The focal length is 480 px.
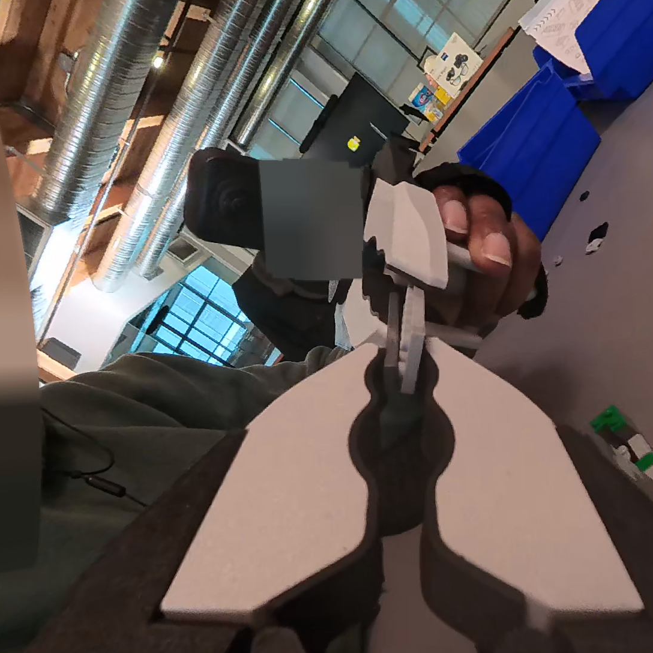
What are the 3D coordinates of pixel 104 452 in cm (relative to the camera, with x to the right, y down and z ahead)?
(-15.0, 9.4, 36.3)

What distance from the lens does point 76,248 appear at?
4664mm

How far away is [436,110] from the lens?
2.994 meters

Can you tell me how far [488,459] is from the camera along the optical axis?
0.268 feet

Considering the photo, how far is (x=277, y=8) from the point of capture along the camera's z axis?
538.9cm

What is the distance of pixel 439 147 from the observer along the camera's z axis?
5.159ft

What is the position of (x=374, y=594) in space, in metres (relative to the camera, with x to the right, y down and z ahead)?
(0.009, 0.045, 0.074)

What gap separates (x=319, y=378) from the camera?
0.111 meters

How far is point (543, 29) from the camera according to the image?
66.5 centimetres

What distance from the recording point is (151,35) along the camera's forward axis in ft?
12.447

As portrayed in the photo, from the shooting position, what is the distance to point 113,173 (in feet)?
16.397
